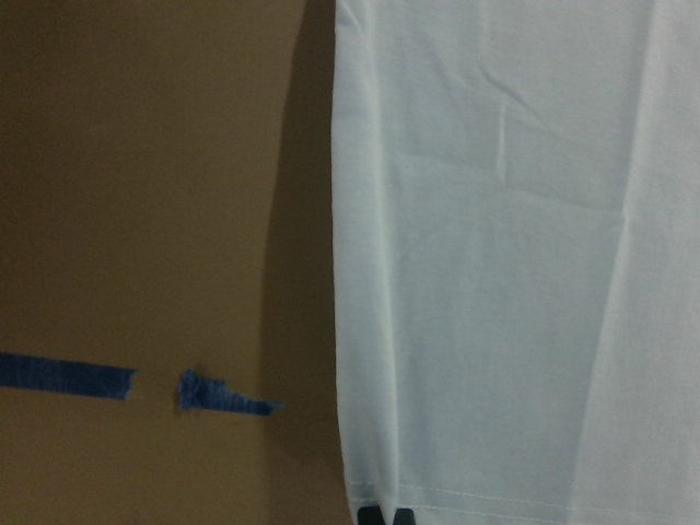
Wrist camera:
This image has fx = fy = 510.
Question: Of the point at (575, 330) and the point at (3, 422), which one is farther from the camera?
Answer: point at (575, 330)

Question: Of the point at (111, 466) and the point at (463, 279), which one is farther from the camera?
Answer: point at (463, 279)

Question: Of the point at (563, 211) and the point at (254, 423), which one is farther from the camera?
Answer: point at (563, 211)

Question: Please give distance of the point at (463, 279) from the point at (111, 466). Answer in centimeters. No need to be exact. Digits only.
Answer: 14

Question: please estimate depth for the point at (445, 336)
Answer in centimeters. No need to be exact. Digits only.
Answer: 19

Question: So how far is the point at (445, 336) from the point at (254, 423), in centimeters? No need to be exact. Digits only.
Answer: 8

